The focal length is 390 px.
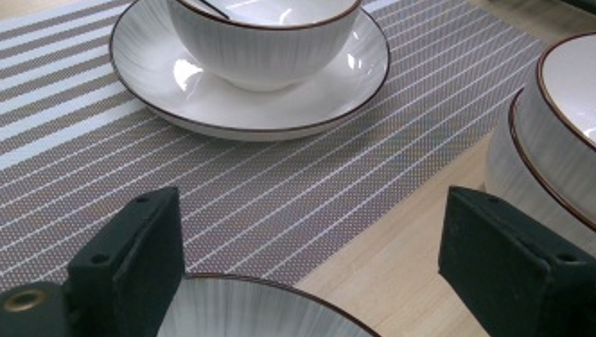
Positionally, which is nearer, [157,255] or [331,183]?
[157,255]

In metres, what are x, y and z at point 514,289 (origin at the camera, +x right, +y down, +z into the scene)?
(0.041, 0.023, 0.074)

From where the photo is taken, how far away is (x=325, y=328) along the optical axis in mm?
140

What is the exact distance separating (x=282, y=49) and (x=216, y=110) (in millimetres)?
67

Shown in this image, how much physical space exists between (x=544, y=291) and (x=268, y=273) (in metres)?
0.137

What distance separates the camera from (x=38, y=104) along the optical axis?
0.242 meters

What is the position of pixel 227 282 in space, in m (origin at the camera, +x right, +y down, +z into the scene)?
(-0.026, 0.042, 0.140)

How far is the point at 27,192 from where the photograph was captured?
0.200 m

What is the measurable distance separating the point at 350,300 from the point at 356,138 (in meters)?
0.109

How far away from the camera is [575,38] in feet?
0.627

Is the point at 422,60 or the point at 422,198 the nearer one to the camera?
the point at 422,198

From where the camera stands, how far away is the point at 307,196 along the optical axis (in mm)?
221

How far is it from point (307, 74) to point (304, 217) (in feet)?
0.270

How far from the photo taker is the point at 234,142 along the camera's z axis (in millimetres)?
241

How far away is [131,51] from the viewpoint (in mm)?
254

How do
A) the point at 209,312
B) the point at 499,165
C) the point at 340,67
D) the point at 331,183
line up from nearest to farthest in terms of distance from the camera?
the point at 209,312 < the point at 499,165 < the point at 331,183 < the point at 340,67

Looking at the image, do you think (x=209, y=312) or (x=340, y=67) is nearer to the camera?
(x=209, y=312)

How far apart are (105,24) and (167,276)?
0.287 metres

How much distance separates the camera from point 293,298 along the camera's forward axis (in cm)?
14.1

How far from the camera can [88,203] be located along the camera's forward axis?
7.88 inches

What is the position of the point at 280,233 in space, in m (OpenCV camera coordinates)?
(-0.009, 0.035, 0.203)

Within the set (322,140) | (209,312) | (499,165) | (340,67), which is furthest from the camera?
(340,67)

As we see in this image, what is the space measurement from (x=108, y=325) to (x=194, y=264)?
4.96 inches
